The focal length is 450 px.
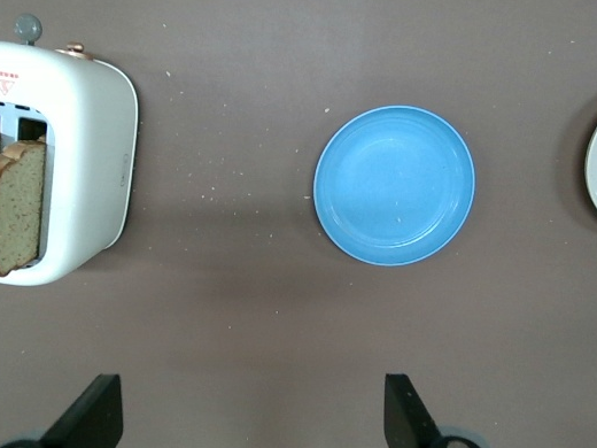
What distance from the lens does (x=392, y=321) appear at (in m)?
0.618

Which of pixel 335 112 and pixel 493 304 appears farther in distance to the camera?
pixel 493 304

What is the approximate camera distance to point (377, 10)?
0.521m

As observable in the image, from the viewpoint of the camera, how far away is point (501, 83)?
1.796ft

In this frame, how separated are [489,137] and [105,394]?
0.547 metres

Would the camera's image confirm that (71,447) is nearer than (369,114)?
Yes

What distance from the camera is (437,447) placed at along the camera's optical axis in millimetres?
108

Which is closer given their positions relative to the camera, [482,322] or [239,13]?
[239,13]

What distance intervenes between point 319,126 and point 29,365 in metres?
0.518

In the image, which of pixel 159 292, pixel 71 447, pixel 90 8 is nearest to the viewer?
pixel 71 447

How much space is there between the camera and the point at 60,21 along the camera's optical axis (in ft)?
1.660

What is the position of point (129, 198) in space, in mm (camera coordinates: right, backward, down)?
(-216, -557, -33)

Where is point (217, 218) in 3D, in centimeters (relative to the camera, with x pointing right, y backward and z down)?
(-10.5, -57.2, -0.7)

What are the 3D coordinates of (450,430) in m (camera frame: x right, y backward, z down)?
(0.223, -0.663, 0.302)

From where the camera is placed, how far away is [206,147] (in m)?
0.549

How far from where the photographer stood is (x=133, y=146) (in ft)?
1.733

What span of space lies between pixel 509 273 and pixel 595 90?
0.252 m

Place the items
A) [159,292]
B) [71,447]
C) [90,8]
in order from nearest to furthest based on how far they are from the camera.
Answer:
[71,447] → [90,8] → [159,292]

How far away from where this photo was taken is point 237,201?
0.568 metres

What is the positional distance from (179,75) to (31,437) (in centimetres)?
56.1

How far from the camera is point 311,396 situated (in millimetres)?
641

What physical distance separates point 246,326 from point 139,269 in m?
0.163

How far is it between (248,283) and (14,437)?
1.383 feet
